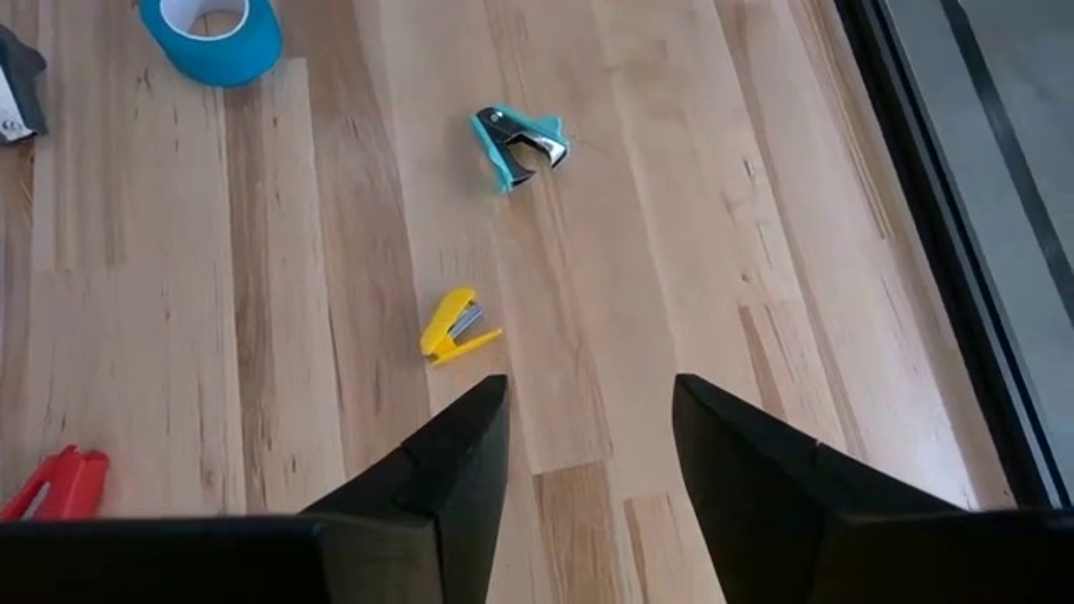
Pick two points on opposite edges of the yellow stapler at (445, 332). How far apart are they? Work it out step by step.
Physical size ≈ 3.8 cm
Opposite edges: (421, 350), (482, 308)
Size in pixels = √((482 − 421)² + (350 − 308)²) = 74 px
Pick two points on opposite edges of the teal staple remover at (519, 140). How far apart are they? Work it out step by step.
Physical size ≈ 4.4 cm
Opposite edges: (487, 153), (561, 124)
Size in pixels = √((561 − 487)² + (153 − 124)²) = 79 px
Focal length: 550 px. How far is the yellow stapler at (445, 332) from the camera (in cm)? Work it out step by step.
Distance = focal length × physical size ÷ size in pixels = 550 × 3.8 ÷ 74 = 28.2 cm
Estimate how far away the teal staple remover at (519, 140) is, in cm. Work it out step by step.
Distance = focal length × physical size ÷ size in pixels = 550 × 4.4 ÷ 79 = 30.6 cm
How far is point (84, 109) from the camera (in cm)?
28.1
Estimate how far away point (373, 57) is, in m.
0.32
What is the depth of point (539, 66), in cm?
33.5
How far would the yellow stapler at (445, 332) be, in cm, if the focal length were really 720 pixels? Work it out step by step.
Distance = focal length × physical size ÷ size in pixels = 720 × 3.8 ÷ 74 = 37.0 cm
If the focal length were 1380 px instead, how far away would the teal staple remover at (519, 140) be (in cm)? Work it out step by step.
Distance = focal length × physical size ÷ size in pixels = 1380 × 4.4 ÷ 79 = 76.9 cm
